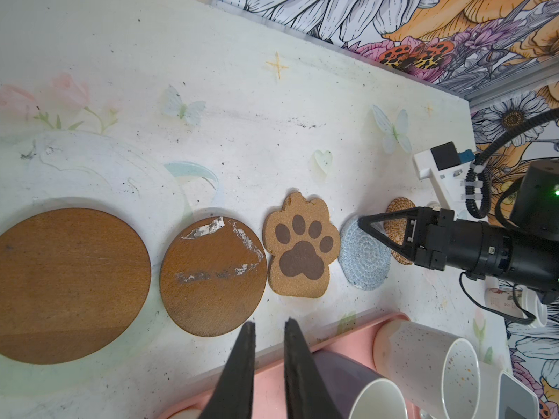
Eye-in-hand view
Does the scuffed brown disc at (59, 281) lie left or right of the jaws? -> left
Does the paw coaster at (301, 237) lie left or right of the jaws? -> right
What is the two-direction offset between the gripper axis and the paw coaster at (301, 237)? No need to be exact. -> right: 4 centimeters, then down: 9 centimeters
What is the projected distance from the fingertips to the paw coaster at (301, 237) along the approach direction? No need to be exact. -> 19 centimeters
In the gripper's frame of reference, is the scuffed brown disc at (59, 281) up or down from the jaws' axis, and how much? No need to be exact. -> down: 5 centimeters
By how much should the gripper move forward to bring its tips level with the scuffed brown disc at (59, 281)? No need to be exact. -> 8 centimeters
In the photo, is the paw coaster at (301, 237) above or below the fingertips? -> above
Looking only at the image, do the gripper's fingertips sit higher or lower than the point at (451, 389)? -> higher
